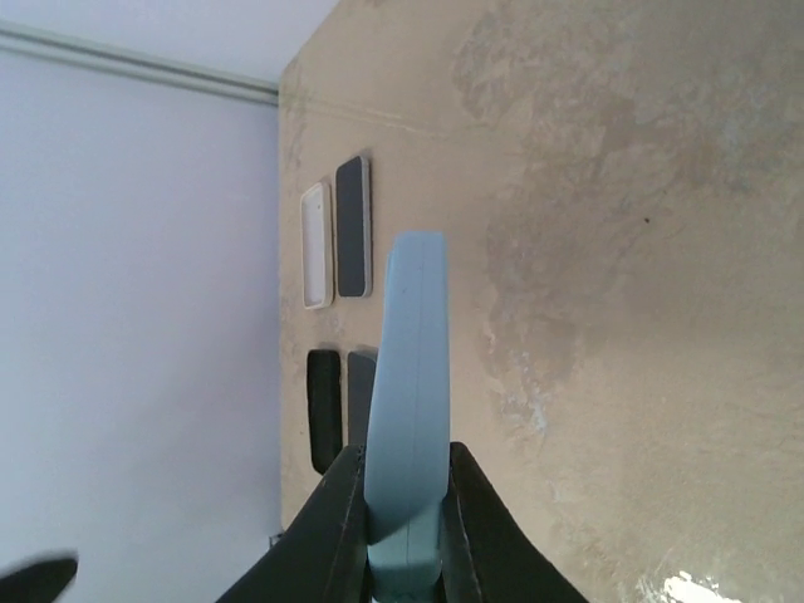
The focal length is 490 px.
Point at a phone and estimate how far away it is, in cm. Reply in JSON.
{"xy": [353, 179], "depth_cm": 51.9}
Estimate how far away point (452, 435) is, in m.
0.390
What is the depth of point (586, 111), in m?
0.282
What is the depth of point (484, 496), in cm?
6.9
